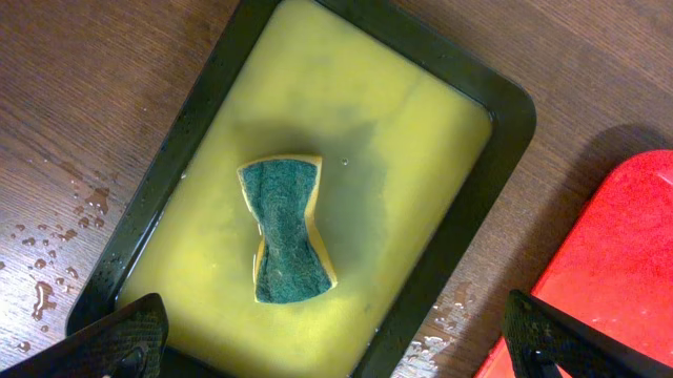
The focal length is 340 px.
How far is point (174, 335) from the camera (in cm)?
23.8
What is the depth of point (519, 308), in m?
0.087
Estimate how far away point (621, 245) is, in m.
0.261
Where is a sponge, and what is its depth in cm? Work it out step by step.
Pixel: (286, 229)
Opposite edges: (278, 157), (299, 301)
Apparent span = sqrt((299 - 278)^2 + (301 - 157)^2) = 146 px
Actual span ≈ 9.2 cm
Distance = focal length * actual span / apparent span = 340 * 9.2 / 146 = 21.4 cm
